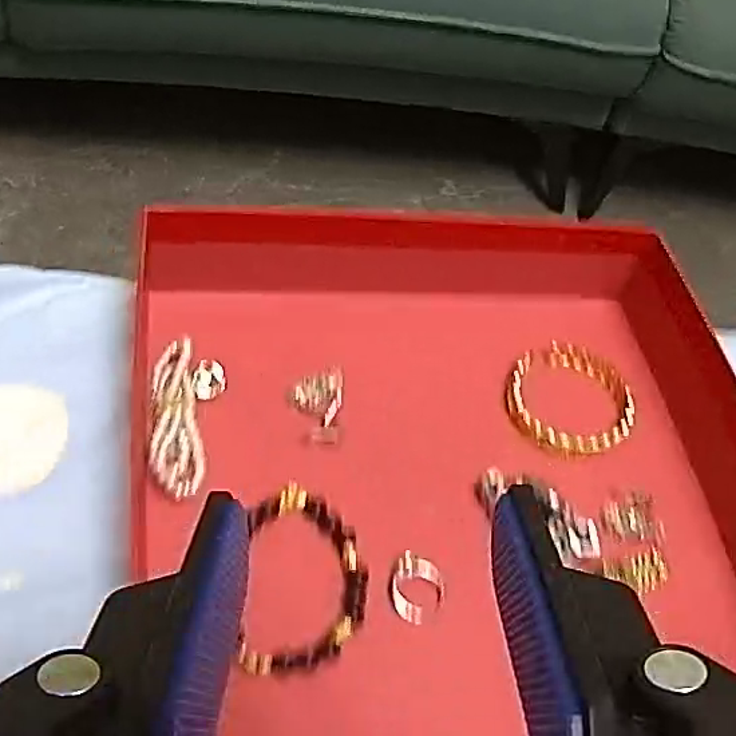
How about the jewelry at [570, 357], does it exceed 0.032 m across? Return a boolean.
Answer:
true
Identify whichever of the red tray and the jewelry at [570, 357] lies farther from the camera.
Answer:
Farther: the jewelry
